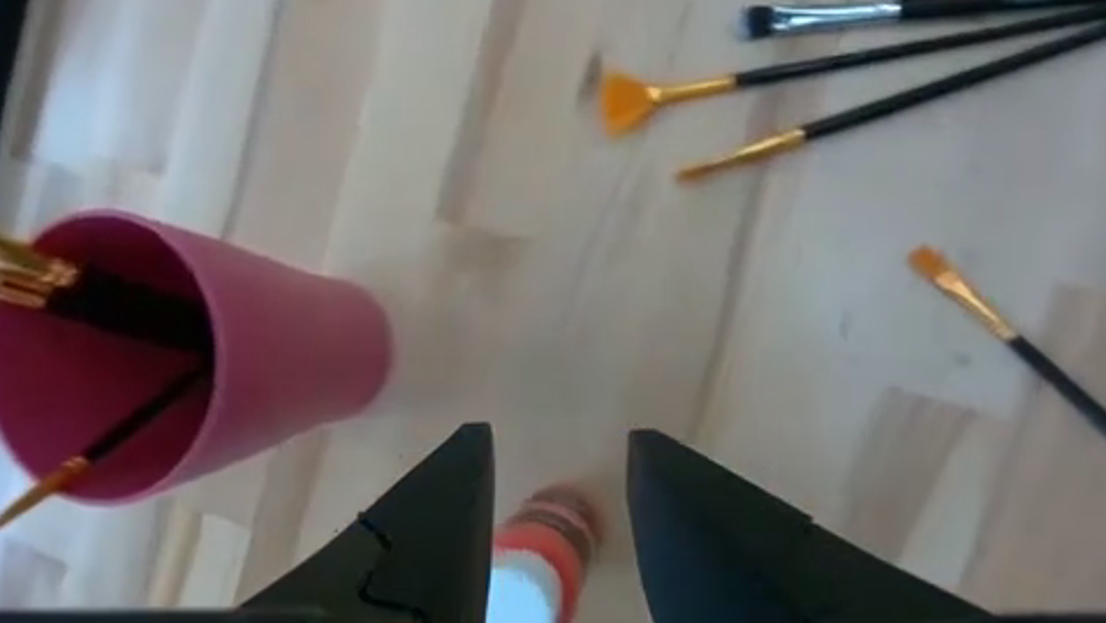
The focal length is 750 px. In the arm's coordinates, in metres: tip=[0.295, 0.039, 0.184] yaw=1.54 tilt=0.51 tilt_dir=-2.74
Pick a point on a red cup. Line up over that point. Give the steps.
Red cup: at (304, 346)
Spot straight below the gripper: (629, 428)
Gap right in the picture ≈ -0.094 m
Gap up in the picture ≈ 0.026 m
Picture right, in the arm's axes = (cos(yaw), sin(yaw)) = (cos(1.54), sin(1.54)) = (0.031, 1.000)
Picture up, in the arm's axes = (-sin(yaw), cos(yaw)) = (-1.000, 0.031)
Move = gap right × picture right + gap up × picture up = -0.094 × (0.031, 1.000) + 0.026 × (-1.000, 0.031) = (-0.029, -0.093) m
Goal = tip + move = (0.295, 0.039) + (-0.029, -0.093) = (0.266, -0.054) m
Distance to move = √((-0.029)² + (-0.093)²) = 0.097 m
Lined up already (within 0.02 m)? 0.097 ≥ 0.02, so no
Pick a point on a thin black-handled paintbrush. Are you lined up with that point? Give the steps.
Thin black-handled paintbrush: at (931, 265)
Spot straight below the gripper: (629, 428)
Gap right in the picture ≈ 0.105 m
Gap up in the picture ≈ 0.057 m
Picture right, in the arm's axes = (cos(yaw), sin(yaw)) = (cos(1.54), sin(1.54)) = (0.031, 1.000)
Picture up, in the arm's axes = (-sin(yaw), cos(yaw)) = (-1.000, 0.031)
Move = gap right × picture right + gap up × picture up = 0.105 × (0.031, 1.000) + 0.057 × (-1.000, 0.031) = (-0.054, 0.107) m
Goal = tip + move = (0.295, 0.039) + (-0.054, 0.107) = (0.241, 0.146) m
Distance to move = √((-0.054)² + 0.107²) = 0.120 m
Lined up (within 0.02 m)? 0.120 ≥ 0.02, so no
